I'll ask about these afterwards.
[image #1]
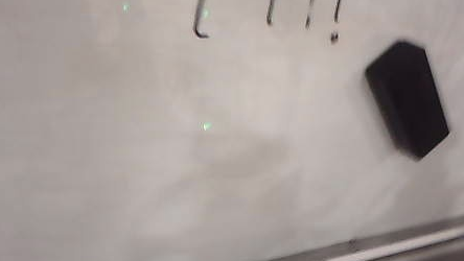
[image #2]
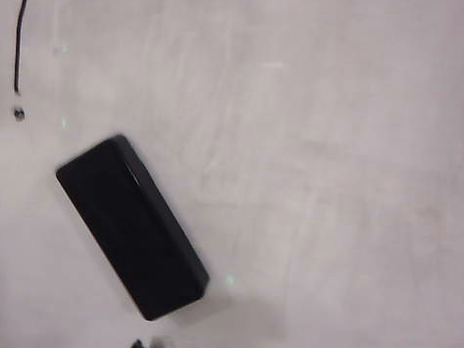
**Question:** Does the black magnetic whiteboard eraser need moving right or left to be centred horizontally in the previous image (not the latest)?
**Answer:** left

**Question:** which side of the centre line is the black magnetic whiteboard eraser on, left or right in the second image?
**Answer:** left

